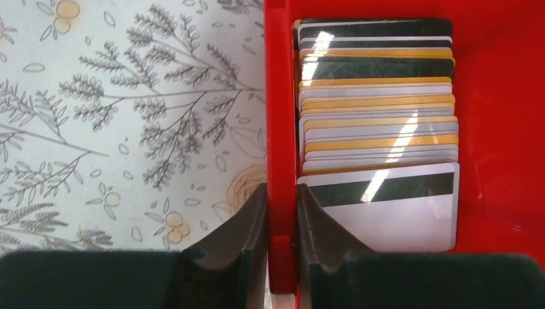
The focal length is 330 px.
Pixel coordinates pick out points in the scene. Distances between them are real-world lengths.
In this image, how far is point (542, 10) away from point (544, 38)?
0.01 meters

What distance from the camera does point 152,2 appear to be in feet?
0.64

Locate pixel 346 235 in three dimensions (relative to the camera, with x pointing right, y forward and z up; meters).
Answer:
(0.020, 0.087, -0.021)

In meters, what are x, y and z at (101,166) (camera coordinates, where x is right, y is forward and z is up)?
(-0.098, 0.194, -0.007)

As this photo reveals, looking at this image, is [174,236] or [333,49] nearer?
[333,49]

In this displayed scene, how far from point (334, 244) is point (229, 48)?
0.490 ft

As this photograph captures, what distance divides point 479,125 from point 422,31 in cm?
5.7

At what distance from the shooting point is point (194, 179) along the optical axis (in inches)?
7.66

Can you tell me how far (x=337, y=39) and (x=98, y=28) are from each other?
0.14 m

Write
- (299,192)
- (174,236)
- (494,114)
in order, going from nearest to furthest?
(299,192) → (494,114) → (174,236)

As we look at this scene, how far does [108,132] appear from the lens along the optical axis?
194 mm

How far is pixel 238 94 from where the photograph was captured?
0.20 meters

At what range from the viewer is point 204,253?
0.235 ft

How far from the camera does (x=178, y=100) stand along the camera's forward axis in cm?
19.5

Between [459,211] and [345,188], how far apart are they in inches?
2.66

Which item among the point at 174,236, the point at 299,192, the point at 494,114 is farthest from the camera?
the point at 174,236

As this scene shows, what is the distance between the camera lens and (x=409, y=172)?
0.17 metres

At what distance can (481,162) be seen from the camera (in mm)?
164

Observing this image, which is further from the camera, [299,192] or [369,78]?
[369,78]

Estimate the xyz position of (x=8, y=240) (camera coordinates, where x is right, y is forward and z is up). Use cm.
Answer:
(-14.8, 19.2, -4.8)

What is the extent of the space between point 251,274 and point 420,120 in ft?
0.46

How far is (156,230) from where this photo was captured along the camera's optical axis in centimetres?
19.4

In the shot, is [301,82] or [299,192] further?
[301,82]
